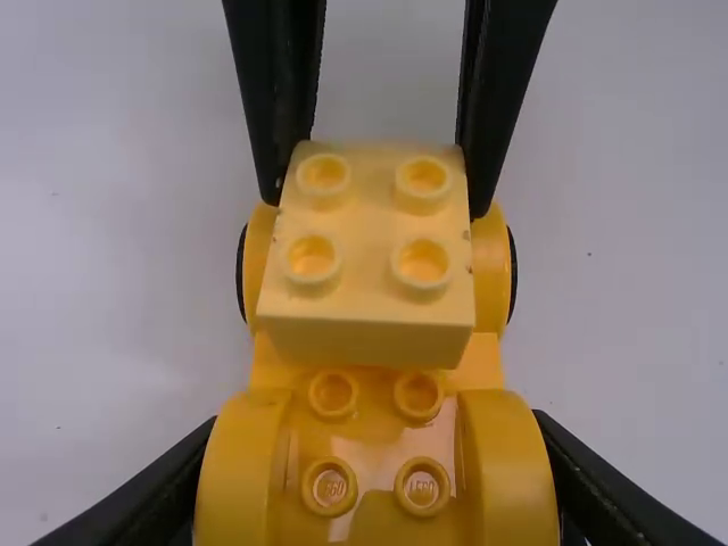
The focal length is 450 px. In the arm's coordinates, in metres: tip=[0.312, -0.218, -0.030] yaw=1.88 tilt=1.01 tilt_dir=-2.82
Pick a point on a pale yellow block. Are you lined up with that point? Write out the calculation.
Pale yellow block: pixel (371, 250)
Spot straight below the gripper: (376, 438)
Gap right in the image ≈ 0.000 m
Gap up in the image ≈ 0.020 m
Image right, in the arm's axes = (cos(yaw), sin(yaw)) = (cos(1.88), sin(1.88)) = (-0.304, 0.953)
Image up, in the arm's axes = (-sin(yaw), cos(yaw)) = (-0.953, -0.304)
Move = gap right × image right + gap up × image up = 0.000 × (-0.304, 0.953) + 0.020 × (-0.953, -0.304) = (-0.019, -0.006) m
Goal = tip + move = (0.312, -0.218) + (-0.019, -0.006) = (0.293, -0.224) m
Distance to move = √((-0.019)² + (-0.006)²) = 0.01992 m
Lined up (within 0.02 m)? 0.01992 < 0.02, so yes
